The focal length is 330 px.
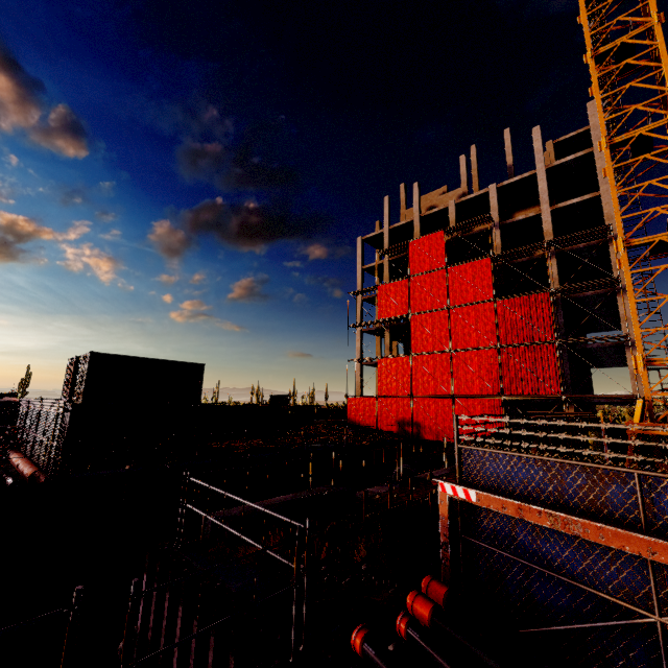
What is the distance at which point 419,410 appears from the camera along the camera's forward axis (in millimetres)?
30906

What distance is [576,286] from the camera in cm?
2431

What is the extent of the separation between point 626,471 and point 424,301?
3044 centimetres

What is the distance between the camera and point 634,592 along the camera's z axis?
2920 millimetres

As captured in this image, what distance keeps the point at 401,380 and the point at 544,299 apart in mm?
14056

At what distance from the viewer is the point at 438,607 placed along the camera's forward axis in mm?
3803

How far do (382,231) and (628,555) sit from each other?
4027cm

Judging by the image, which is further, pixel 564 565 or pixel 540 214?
pixel 540 214

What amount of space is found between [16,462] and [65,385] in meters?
8.09

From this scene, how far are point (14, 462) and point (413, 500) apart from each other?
15664 millimetres

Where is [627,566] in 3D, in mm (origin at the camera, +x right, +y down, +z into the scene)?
(2618, 2070, 2977)

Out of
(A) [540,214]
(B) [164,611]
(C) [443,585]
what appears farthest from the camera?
(A) [540,214]

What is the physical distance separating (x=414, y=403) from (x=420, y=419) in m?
1.48

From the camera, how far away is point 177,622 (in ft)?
17.3

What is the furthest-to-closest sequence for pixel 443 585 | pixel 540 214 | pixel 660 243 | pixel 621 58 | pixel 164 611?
pixel 540 214
pixel 621 58
pixel 660 243
pixel 164 611
pixel 443 585

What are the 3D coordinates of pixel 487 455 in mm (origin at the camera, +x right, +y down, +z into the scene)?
(1963, 1550, 4258)

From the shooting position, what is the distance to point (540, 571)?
359 cm

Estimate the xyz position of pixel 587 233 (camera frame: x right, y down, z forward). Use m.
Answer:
(18.93, -7.53, 24.98)

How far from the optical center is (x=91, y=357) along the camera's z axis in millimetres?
17109

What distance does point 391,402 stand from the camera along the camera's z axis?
32969mm

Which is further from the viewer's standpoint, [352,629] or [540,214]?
[540,214]

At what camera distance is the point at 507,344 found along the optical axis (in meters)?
26.8

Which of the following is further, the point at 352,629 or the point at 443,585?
the point at 352,629
